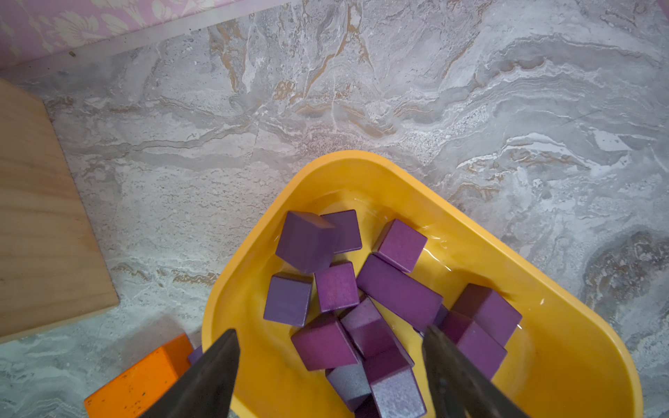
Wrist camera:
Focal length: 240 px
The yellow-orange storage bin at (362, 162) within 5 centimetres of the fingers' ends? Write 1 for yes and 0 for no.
0

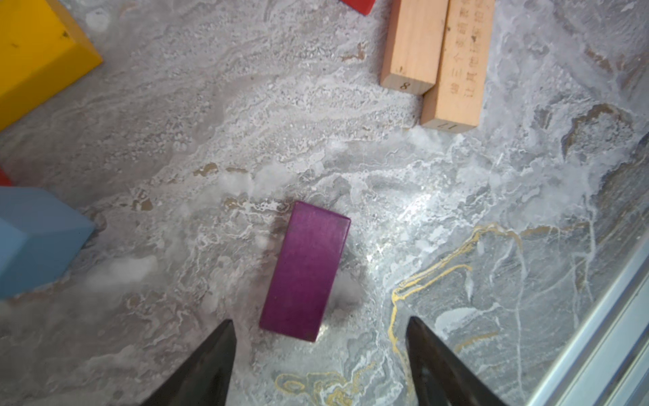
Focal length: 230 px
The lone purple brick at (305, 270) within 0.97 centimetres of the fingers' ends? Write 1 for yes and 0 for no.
0

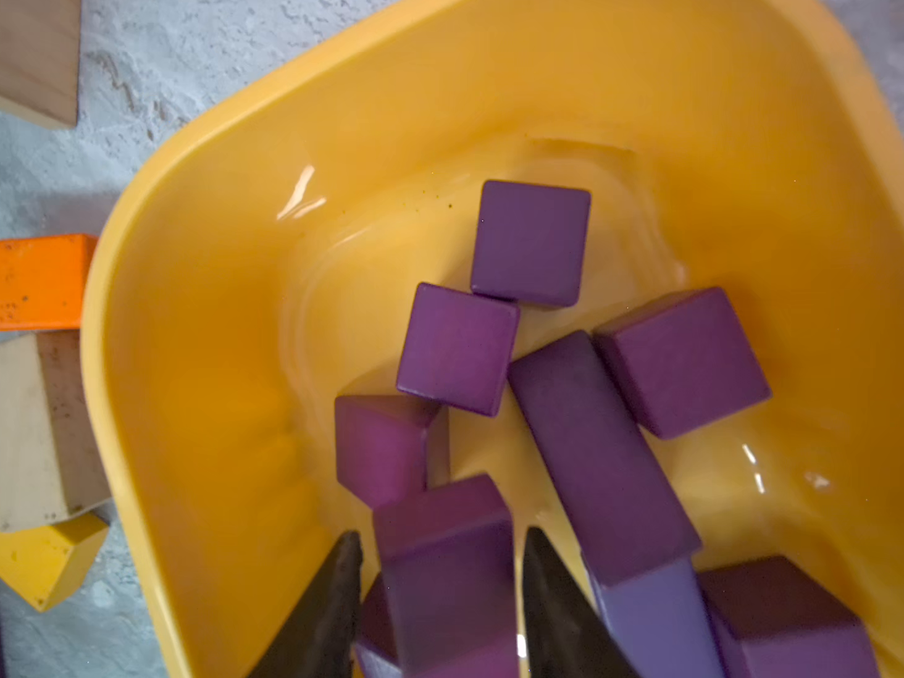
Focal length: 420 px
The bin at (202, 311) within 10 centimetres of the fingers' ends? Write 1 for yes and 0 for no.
1

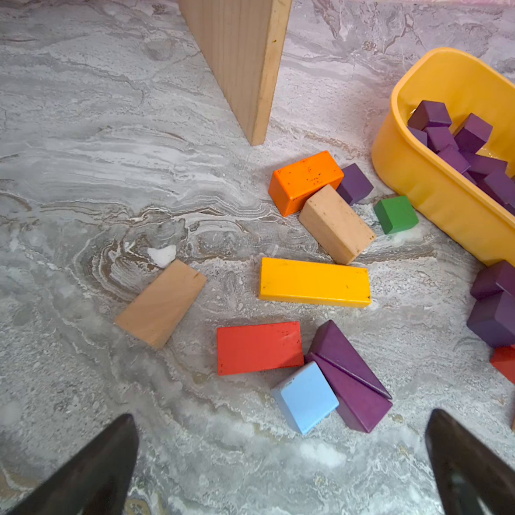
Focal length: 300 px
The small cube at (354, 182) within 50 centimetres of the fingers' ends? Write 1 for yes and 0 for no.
1

